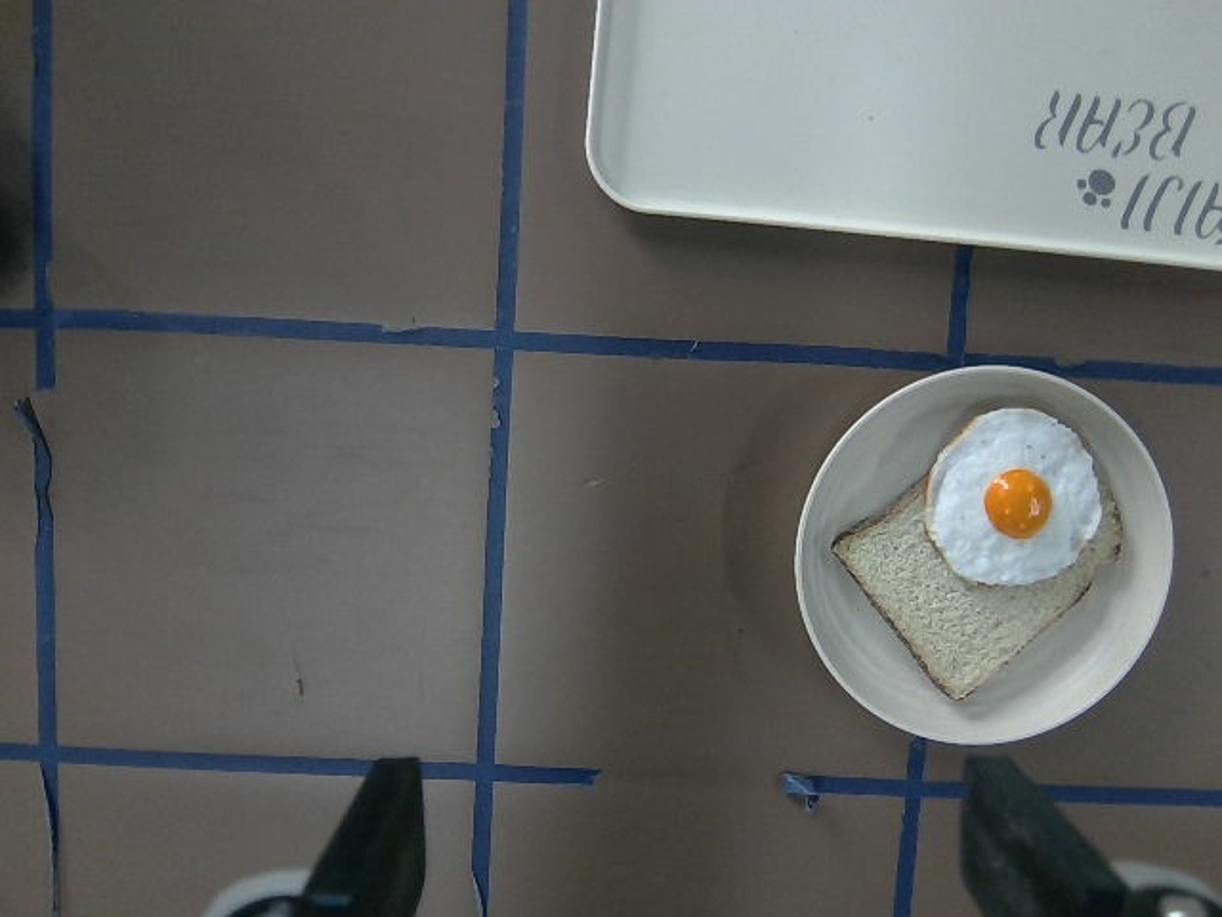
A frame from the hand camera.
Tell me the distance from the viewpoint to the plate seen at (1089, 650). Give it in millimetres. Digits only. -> 478
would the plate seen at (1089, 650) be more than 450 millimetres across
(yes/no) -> no
